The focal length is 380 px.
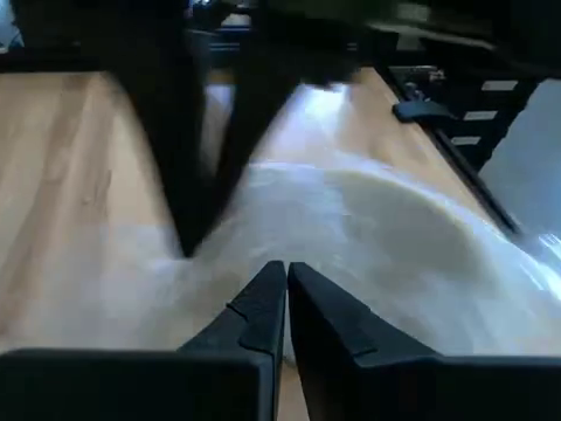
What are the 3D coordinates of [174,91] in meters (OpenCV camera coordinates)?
(-0.031, -0.035, 0.109)

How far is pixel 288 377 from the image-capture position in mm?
200

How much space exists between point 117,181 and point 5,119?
0.137 metres

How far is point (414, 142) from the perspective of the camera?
365 mm

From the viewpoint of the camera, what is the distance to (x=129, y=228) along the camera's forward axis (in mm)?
251

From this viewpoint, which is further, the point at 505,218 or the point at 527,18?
the point at 505,218

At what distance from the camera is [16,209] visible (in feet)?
0.820

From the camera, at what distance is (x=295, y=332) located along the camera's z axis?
0.304 ft

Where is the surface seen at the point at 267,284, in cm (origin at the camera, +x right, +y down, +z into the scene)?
(-0.3, 1.7, 8.7)

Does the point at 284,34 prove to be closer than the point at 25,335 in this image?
Yes

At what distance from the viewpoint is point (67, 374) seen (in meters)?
0.033

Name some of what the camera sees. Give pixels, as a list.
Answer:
- wrap (378, 234)

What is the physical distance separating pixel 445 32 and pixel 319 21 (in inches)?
1.36

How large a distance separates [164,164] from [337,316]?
79mm

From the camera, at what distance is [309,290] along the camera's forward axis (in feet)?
0.277

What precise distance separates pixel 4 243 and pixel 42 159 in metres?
0.085

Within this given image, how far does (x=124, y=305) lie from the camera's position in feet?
0.695
